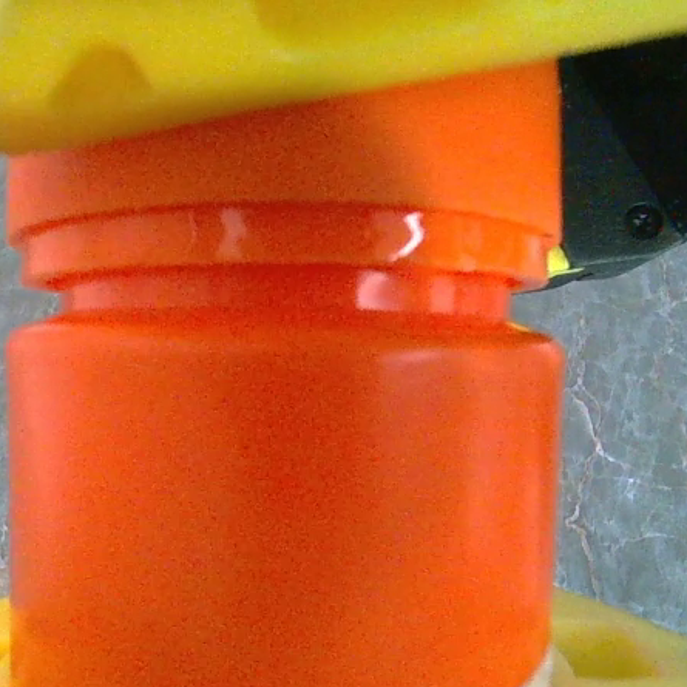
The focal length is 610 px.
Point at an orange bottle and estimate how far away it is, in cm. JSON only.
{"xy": [286, 409], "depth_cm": 4.6}
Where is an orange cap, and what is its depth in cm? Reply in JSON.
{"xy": [433, 173], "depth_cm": 4.9}
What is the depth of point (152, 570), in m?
0.05
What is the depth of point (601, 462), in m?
0.32
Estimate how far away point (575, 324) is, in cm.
36.8
